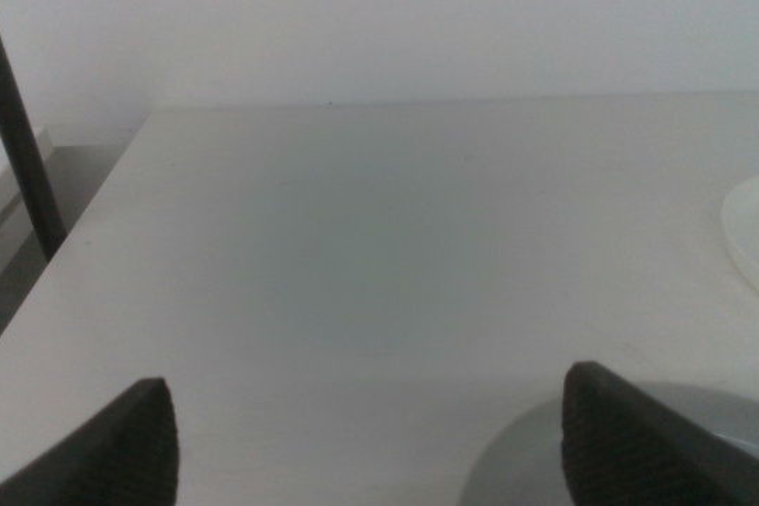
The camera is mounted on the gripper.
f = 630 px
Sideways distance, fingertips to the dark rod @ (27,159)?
0.217m to the left to line up with the dark rod @ (27,159).
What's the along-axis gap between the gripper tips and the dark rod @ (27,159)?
Approx. 0.316m.
